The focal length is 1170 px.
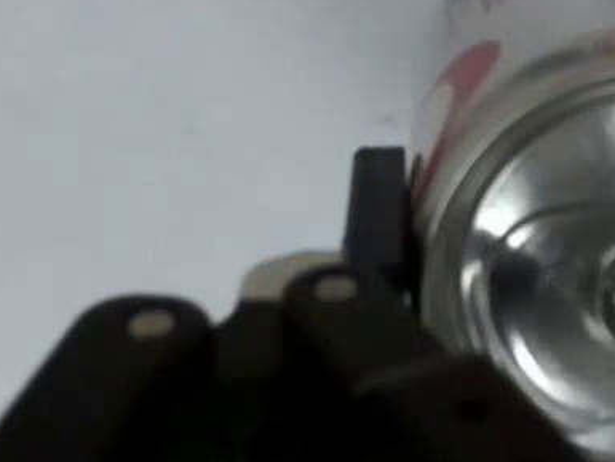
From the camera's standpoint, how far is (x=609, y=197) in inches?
5.48

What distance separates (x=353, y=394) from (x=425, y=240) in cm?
4.4

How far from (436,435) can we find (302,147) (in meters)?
0.197

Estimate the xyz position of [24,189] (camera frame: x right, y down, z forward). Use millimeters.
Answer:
(-69, -11, 296)

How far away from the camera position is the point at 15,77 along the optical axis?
283 mm

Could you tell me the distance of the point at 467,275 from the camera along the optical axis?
0.471 ft

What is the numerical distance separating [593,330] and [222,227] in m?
0.162

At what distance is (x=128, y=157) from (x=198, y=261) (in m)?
0.032

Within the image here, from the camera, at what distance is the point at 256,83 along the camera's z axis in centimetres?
27.9

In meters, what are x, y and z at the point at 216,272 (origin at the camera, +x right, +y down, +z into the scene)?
(-0.023, 0.010, 0.301)

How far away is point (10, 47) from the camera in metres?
0.280

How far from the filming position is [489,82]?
151mm

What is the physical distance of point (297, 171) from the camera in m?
0.287

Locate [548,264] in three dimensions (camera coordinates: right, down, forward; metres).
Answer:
(0.030, 0.004, 0.142)

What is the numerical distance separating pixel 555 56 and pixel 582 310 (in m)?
0.032

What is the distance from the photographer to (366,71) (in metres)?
0.274

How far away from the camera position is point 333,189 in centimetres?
28.8
